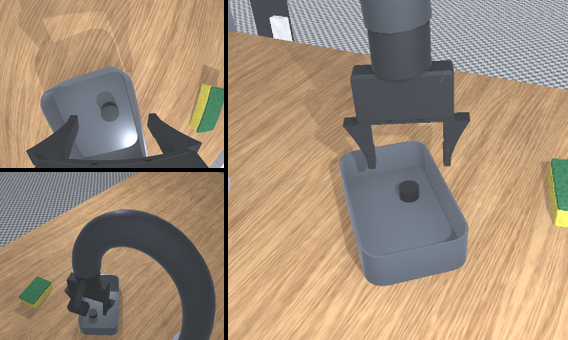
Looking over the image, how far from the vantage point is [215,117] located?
17.5 centimetres

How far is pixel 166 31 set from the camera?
6.36 inches

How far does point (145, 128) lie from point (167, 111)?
0.05 meters

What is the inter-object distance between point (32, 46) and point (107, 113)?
15.1cm

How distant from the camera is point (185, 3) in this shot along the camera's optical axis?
0.15 meters

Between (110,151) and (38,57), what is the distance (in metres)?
0.20

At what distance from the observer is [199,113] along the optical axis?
18.2cm

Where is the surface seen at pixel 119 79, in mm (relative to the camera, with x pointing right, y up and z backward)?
(11, 6, -168)

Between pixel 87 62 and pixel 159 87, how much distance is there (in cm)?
11.7

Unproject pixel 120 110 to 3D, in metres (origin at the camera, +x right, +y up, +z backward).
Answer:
(0.013, -0.040, -0.179)

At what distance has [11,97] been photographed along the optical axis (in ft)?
0.53

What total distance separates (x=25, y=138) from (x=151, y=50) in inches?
11.07

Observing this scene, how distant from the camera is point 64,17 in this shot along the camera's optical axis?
0.14m

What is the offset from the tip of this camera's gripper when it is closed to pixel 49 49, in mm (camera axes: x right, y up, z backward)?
(-92, 93, -22)

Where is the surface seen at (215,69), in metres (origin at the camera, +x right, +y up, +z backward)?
(0.219, 0.030, -0.186)

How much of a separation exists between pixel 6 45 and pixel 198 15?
348mm

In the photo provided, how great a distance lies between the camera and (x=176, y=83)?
0.18m

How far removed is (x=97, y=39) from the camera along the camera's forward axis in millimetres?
156

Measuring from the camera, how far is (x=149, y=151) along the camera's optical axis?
0.689 feet
